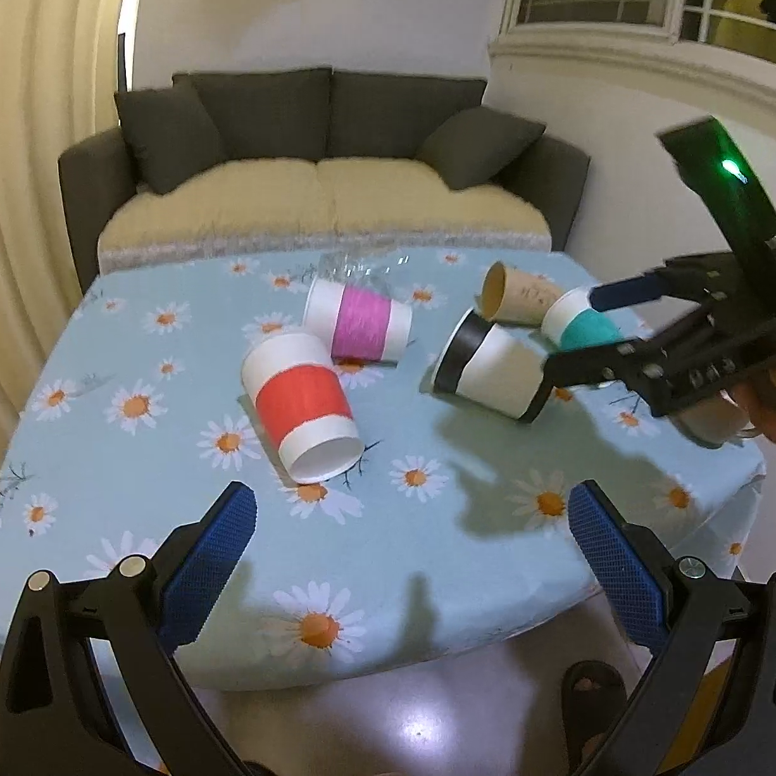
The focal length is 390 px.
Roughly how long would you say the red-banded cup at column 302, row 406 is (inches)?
4.2 inches
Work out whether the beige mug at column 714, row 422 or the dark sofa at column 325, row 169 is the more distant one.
the dark sofa
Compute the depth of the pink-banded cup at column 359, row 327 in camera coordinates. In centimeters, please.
32.2 centimeters
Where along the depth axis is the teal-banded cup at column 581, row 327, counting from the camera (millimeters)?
369 millimeters
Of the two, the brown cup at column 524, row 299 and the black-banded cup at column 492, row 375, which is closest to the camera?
the black-banded cup
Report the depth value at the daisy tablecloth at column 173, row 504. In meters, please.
0.221 meters
